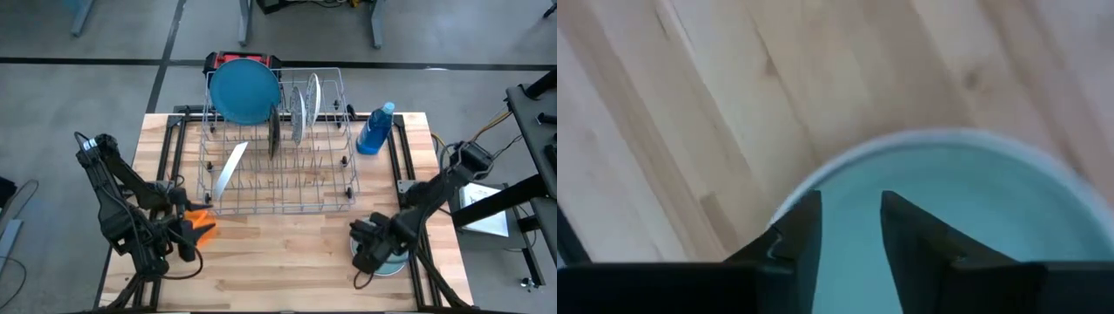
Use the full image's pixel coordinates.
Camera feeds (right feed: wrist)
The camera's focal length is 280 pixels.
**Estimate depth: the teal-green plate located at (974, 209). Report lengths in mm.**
159 millimetres

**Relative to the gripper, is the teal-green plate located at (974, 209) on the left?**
no

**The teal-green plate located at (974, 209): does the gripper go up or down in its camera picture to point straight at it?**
down

